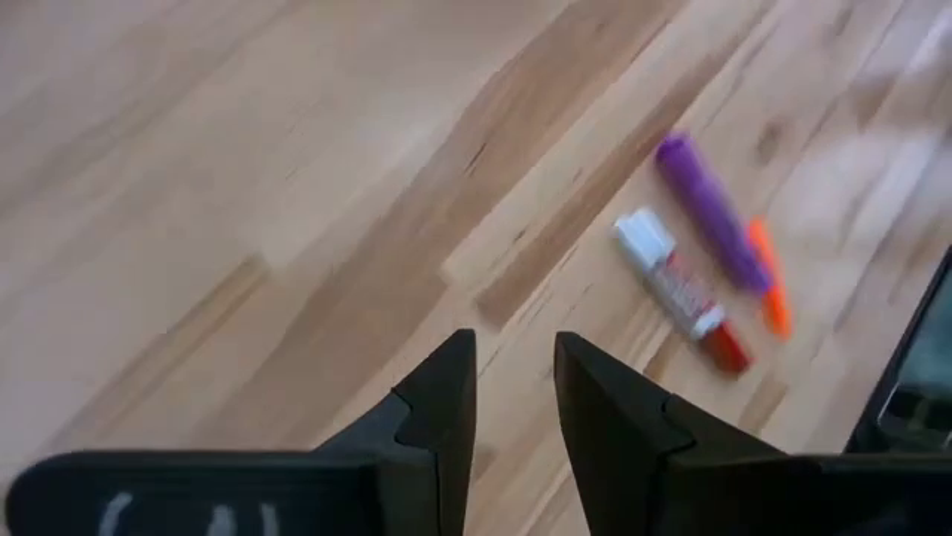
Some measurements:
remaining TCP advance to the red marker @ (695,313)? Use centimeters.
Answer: 16.0 centimeters in the pointing direction.
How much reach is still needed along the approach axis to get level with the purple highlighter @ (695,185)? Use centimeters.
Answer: Close to 16.9 centimeters.
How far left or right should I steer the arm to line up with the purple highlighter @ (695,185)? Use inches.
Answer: Best guess: 4.3 inches to the right.
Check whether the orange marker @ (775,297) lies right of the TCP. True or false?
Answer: true
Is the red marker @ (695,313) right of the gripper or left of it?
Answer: Right.
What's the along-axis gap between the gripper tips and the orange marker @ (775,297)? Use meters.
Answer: 0.198 meters from the fingertips.
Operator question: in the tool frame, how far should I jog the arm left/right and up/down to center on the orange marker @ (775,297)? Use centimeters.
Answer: It's 18.6 centimeters to the right and 6.8 centimeters down.
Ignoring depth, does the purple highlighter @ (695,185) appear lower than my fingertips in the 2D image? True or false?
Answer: False.
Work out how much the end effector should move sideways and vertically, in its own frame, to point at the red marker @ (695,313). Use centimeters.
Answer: In the gripper frame, pointing the fingers straight at the red marker @ (695,313) calls for a shift of 11.6 centimeters to the right and 6.3 centimeters down.
